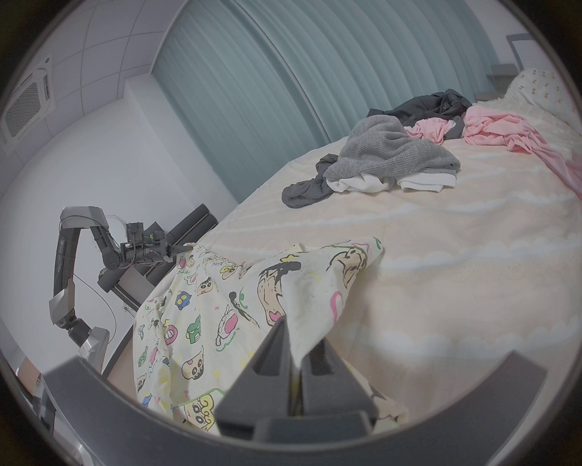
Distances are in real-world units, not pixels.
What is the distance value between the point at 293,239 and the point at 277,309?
168mm

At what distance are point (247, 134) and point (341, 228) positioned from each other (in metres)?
1.769

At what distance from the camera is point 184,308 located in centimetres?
26.1

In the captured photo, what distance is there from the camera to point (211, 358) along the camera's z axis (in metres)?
0.139

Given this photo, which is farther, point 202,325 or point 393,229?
point 202,325

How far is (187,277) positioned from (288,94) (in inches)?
59.78

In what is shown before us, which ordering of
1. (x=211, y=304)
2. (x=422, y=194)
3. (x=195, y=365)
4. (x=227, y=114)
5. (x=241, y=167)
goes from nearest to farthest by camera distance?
(x=195, y=365), (x=422, y=194), (x=211, y=304), (x=227, y=114), (x=241, y=167)

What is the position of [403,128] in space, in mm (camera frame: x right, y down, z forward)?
(235, -216, 244)

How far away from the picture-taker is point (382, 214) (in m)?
0.190

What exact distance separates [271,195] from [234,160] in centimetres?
159.2

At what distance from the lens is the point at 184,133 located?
5.532 ft

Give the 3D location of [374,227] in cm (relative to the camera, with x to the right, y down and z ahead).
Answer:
(10.4, -0.6, 18.1)

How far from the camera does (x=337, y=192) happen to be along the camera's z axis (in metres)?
0.313

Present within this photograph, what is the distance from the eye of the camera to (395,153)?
19.6 cm

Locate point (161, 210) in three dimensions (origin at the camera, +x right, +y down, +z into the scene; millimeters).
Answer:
(-1637, -284, 1629)

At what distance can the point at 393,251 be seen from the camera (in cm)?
14.0

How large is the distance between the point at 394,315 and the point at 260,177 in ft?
6.509

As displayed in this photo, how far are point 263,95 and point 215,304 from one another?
1680mm

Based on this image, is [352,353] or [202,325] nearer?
[352,353]

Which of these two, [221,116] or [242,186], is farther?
[242,186]

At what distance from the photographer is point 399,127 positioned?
0.756 ft

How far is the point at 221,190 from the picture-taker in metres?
2.172

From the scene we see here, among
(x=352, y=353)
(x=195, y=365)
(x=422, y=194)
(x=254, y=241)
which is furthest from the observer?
(x=254, y=241)
